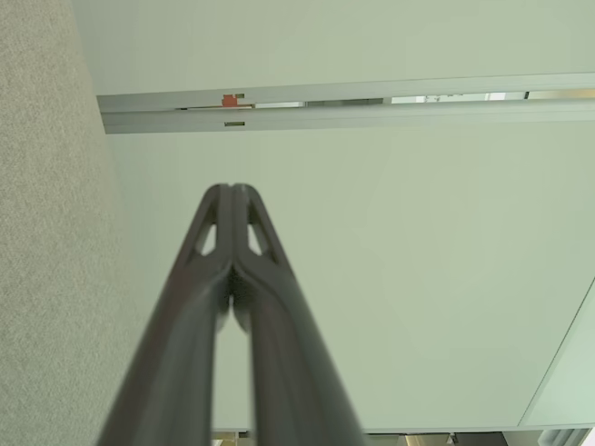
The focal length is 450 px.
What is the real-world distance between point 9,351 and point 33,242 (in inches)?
2.53

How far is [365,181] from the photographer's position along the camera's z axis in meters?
0.839

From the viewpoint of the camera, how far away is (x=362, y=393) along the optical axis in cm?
122.9

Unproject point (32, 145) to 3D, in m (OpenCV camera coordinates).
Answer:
(-0.162, -0.046, 0.246)

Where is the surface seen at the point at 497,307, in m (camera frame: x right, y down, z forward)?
(0.415, 0.175, 1.046)

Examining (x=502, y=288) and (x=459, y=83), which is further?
(x=502, y=288)

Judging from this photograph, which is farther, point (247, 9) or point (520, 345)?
point (520, 345)

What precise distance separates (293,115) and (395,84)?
16.8cm

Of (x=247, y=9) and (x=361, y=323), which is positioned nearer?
(x=247, y=9)

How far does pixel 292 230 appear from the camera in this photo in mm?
891

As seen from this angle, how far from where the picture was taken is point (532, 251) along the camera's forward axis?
3.130 feet

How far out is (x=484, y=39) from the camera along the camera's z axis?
701 mm

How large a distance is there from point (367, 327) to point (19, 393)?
2.953ft

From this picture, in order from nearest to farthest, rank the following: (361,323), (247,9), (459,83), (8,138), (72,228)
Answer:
(8,138) < (72,228) < (247,9) < (459,83) < (361,323)

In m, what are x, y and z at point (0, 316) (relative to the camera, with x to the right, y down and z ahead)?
(-0.160, 0.053, 0.222)

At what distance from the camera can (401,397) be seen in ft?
4.077

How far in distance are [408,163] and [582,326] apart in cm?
57.2

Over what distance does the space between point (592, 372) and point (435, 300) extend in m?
0.445

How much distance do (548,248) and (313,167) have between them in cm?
49.0

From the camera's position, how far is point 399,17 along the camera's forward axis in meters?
0.668

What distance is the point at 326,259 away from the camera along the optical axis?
0.945 meters

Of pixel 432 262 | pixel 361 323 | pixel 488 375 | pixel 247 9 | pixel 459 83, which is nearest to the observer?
pixel 247 9

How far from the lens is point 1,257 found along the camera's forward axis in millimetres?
220
